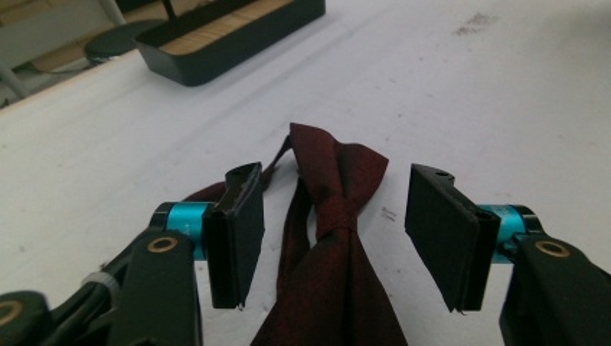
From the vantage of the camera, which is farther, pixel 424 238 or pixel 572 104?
pixel 572 104

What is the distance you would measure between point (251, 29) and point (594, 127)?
0.267m

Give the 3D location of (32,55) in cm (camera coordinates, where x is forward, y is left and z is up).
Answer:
(138.6, 121.9, 52.5)

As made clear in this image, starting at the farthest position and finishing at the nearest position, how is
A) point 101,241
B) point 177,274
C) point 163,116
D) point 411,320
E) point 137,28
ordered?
point 137,28
point 163,116
point 101,241
point 411,320
point 177,274

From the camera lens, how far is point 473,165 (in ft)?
0.572

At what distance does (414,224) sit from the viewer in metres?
0.099

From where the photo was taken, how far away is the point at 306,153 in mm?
175

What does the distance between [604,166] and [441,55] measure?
0.144m

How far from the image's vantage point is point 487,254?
70mm

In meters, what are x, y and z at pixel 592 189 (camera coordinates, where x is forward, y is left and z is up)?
(0.154, -0.142, -0.008)

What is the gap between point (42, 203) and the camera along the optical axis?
19.6 centimetres

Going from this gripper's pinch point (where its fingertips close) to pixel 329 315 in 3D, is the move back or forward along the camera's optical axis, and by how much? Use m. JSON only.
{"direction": "back", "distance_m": 0.022}

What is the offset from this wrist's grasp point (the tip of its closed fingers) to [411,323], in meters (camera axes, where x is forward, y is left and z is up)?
(0.009, -0.032, -0.052)

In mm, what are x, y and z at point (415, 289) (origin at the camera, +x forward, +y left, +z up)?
(131, -46, -49)

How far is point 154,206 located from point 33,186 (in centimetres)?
9.9

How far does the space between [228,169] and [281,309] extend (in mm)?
121

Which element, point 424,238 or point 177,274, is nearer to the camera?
point 177,274

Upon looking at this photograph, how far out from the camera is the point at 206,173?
0.197 m

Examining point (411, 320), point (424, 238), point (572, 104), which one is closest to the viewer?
point (424, 238)

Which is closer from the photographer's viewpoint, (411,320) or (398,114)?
(411,320)

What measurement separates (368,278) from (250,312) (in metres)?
0.058

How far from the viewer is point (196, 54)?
0.258 metres

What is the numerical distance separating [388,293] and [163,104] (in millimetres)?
230

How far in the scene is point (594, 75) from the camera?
8.55 inches

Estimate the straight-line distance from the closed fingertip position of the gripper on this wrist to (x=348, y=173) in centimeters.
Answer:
5.7

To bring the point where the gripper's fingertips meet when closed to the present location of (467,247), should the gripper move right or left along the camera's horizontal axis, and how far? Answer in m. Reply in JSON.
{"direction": "right", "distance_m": 0.027}

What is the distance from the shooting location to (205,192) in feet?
0.588
